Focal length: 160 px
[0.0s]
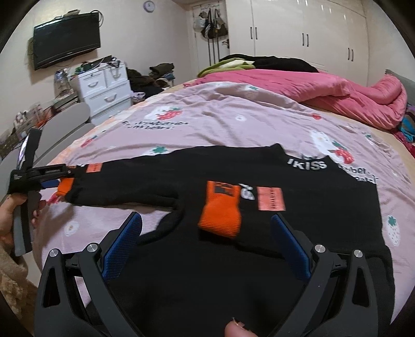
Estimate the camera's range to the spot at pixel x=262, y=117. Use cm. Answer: Relative to the camera, the spot at pixel x=262, y=117 sits at a depth of 46.9 cm.
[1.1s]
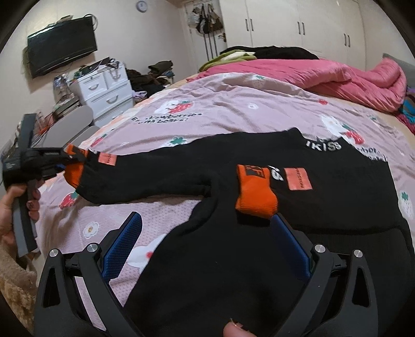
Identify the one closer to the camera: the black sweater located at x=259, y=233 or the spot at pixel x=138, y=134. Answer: Of the black sweater located at x=259, y=233 and the spot at pixel x=138, y=134, the shallower in depth is the black sweater located at x=259, y=233.
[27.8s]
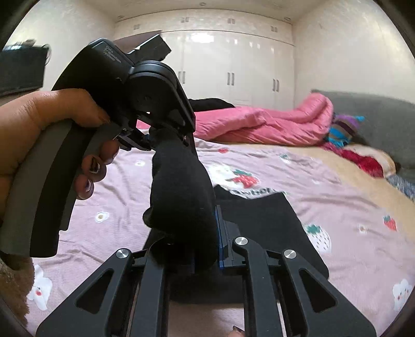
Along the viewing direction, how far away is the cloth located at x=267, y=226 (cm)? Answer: The z-distance from the camera to the cloth located at x=267, y=226 is 24.5 cm.
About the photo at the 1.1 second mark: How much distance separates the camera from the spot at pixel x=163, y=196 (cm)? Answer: The distance from the camera to the spot at pixel x=163, y=196 is 24.3 cm.
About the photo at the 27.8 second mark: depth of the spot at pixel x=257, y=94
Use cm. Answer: By my estimate, the spot at pixel x=257, y=94 is 237.3 cm from the camera.
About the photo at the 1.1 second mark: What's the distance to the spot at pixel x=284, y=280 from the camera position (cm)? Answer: The camera is separated from the spot at pixel x=284, y=280 by 12.2 cm.
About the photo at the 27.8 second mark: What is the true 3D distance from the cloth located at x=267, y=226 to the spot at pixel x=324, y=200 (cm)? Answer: The direct distance between the cloth located at x=267, y=226 and the spot at pixel x=324, y=200 works out to 20.6 cm.
